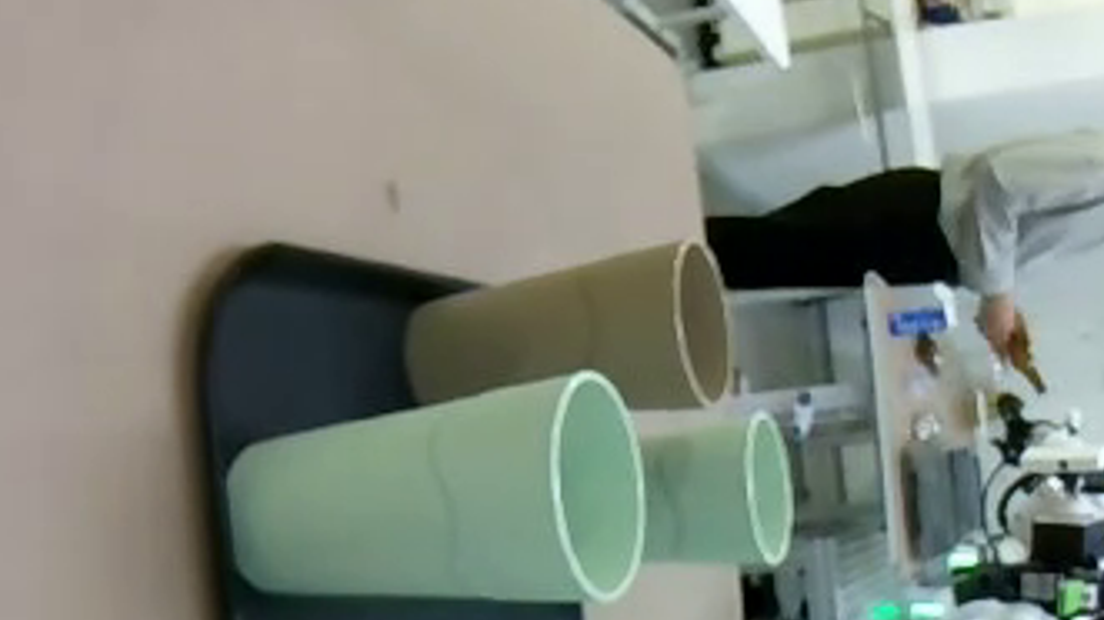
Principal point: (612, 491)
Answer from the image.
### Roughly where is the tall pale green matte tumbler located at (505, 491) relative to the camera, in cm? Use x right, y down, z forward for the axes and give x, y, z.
(-3.8, -0.1, 42.9)

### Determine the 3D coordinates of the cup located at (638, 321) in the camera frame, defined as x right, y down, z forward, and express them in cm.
(1.2, -8.1, 57.3)

